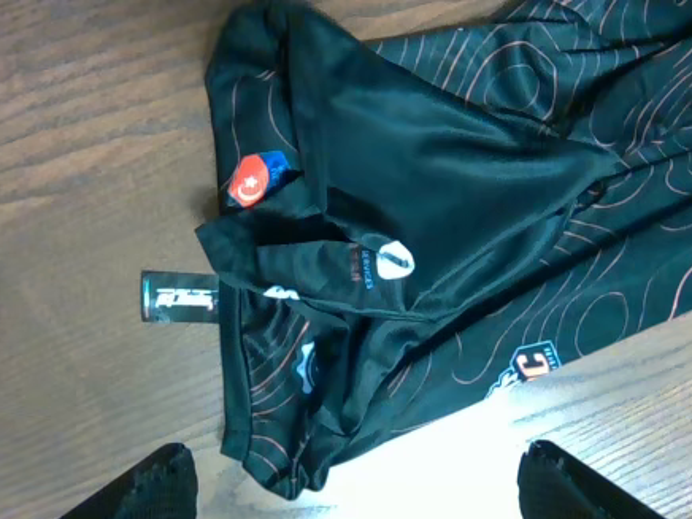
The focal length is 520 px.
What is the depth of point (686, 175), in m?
0.327
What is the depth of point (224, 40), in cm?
29.2
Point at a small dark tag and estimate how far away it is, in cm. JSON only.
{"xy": [176, 294], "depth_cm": 31.3}
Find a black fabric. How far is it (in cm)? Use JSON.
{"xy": [597, 151], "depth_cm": 29.9}
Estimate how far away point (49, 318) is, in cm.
30.8
